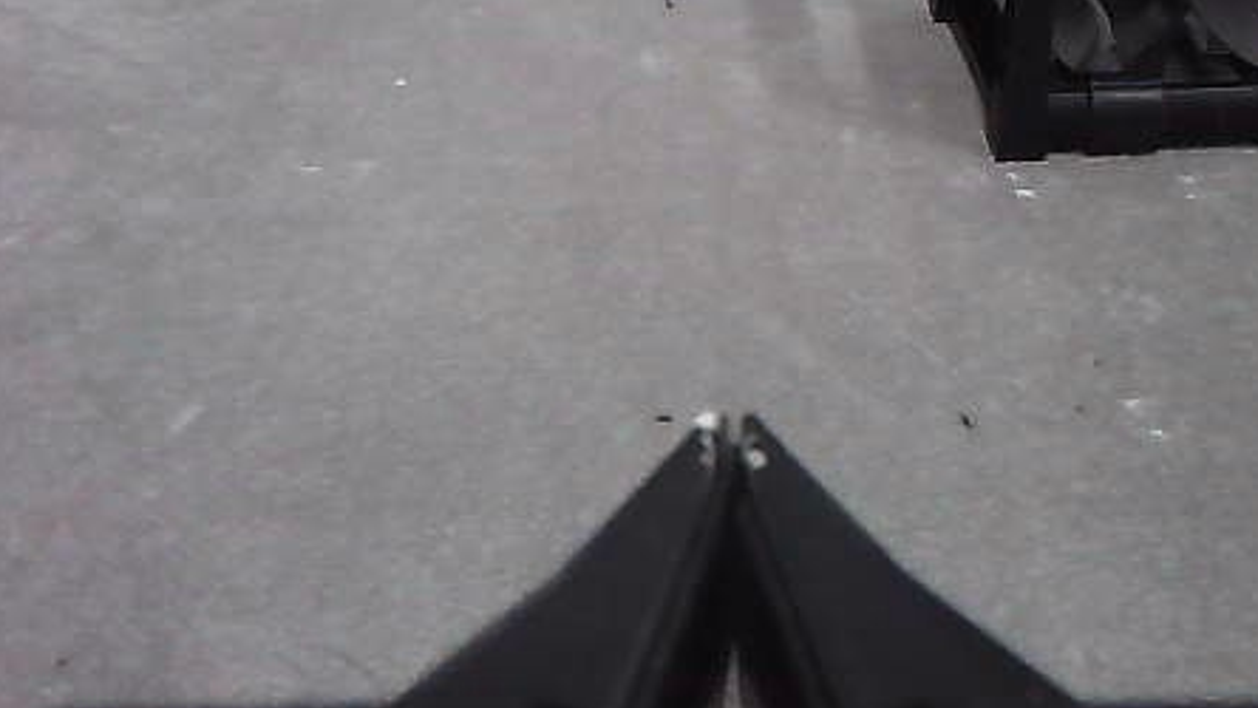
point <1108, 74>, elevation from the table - 2.3 centimeters
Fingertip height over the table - 11.8 centimeters
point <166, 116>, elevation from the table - 0.0 centimeters
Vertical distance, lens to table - 21.2 centimeters
